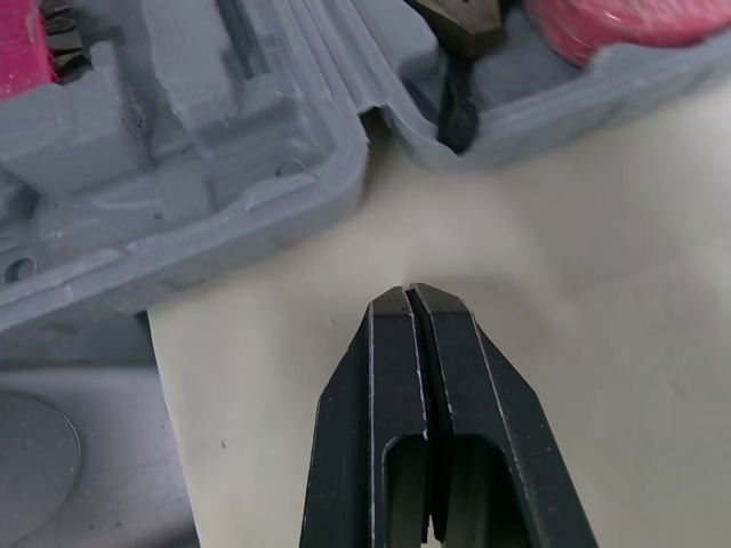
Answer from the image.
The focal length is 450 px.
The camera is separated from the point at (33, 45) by 121 mm.
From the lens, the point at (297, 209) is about 95 mm away.
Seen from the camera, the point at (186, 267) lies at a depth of 97 mm.
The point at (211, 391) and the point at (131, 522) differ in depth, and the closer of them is the point at (211, 391).
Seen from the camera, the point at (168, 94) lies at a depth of 112 mm.
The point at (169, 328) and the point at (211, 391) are 18 mm apart.
